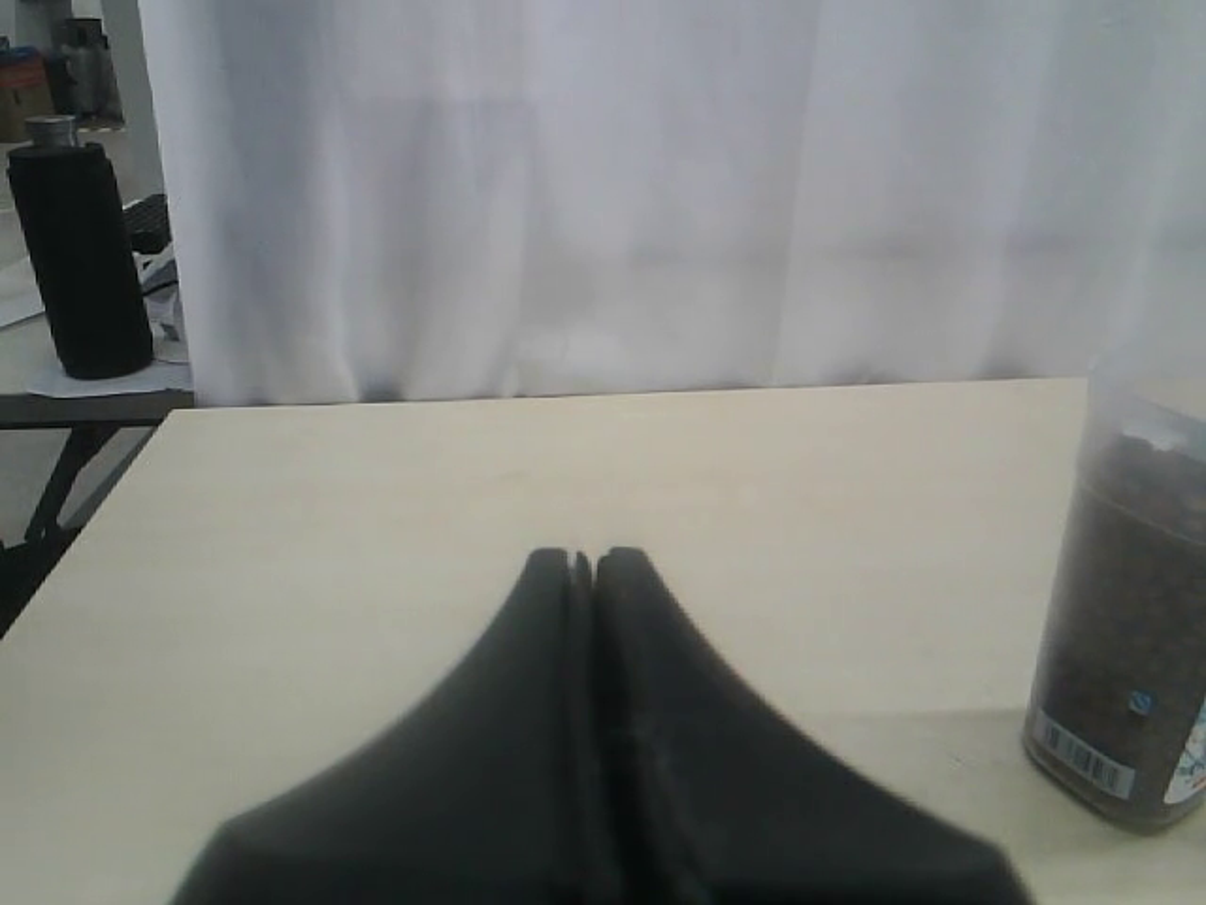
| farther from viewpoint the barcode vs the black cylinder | the black cylinder |
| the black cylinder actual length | 187 mm |
